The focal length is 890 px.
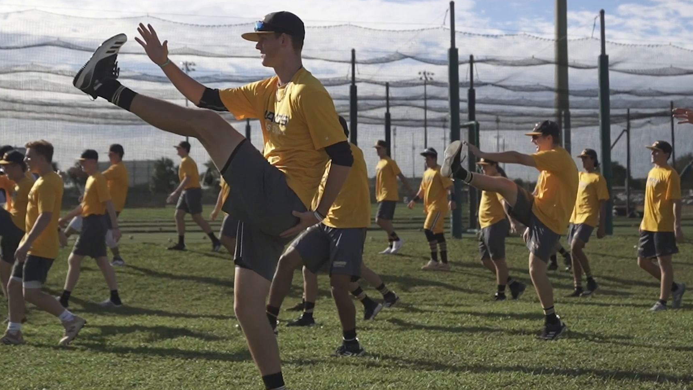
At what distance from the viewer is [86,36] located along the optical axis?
62.5 ft

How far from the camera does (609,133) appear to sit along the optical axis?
20.6 metres

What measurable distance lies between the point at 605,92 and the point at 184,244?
34.0ft

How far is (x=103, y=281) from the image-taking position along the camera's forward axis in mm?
14290

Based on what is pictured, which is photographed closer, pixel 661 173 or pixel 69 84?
pixel 661 173

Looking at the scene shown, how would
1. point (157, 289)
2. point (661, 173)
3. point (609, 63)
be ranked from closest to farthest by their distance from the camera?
point (661, 173) → point (157, 289) → point (609, 63)

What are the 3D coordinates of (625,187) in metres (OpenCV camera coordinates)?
(9.27, -0.25, 29.62)

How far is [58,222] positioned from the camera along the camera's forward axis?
9.22m

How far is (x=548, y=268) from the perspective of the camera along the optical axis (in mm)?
15976

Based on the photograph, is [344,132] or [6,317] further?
[6,317]

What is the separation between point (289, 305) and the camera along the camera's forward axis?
12675 mm

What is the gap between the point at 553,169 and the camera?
8218 mm

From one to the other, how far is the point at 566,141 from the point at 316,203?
52.8 feet

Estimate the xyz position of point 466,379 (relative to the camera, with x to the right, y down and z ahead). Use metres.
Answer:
(0.82, 1.26, 6.07)

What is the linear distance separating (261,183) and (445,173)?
10.9 ft

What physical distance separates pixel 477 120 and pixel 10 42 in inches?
450

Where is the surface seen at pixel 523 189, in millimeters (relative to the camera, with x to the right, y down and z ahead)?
(1666, -56, 8383)

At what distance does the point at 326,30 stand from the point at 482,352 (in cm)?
1421

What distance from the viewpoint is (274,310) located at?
8.39 metres

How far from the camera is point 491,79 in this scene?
71.5 ft

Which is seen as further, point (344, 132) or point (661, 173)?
point (661, 173)

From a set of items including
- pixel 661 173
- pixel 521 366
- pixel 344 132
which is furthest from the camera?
pixel 661 173

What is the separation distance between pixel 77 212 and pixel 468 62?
11334mm
